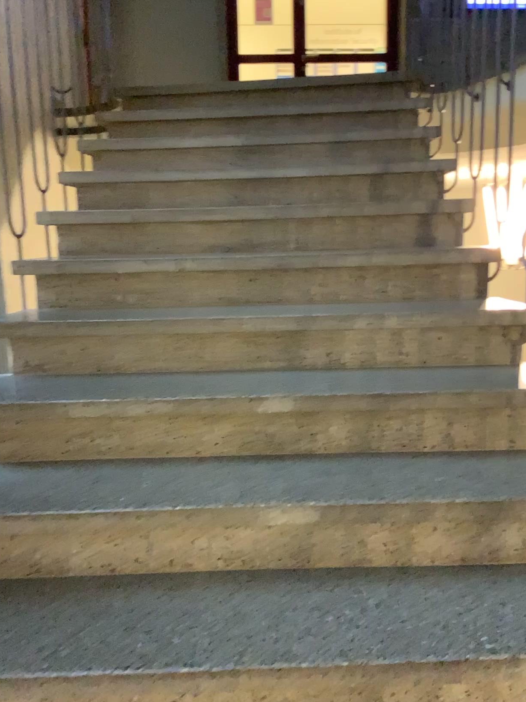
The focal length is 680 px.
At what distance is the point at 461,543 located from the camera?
58.6 inches

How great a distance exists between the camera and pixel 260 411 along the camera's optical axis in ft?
5.75

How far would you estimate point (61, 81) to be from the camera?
2.81 m

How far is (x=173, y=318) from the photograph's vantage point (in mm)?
2042

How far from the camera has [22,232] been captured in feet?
9.85

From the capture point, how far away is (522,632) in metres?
1.24

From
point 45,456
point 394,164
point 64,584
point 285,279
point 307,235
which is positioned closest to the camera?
point 64,584

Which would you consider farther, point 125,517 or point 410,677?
point 125,517

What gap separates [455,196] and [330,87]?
4.35 ft

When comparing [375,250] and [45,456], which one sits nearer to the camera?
[45,456]

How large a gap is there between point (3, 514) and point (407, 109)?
272 centimetres

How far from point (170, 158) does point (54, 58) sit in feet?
1.98

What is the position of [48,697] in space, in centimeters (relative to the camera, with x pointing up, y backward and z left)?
(-62, -120, 38)

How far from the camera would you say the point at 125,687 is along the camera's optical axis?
47.0 inches

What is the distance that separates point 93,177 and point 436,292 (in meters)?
1.49

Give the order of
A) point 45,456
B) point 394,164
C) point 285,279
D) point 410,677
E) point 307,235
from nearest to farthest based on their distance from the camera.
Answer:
point 410,677 < point 45,456 < point 285,279 < point 307,235 < point 394,164

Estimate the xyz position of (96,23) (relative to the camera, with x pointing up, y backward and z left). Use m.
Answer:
(1.83, -3.79, 0.93)

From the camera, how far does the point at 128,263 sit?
238cm

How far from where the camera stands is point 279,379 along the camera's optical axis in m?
1.88

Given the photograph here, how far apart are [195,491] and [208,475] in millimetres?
94

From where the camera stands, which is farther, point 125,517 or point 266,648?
point 125,517

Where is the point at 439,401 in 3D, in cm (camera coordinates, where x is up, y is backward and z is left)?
(-13, -175, -45)

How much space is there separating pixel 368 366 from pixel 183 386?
22.0 inches
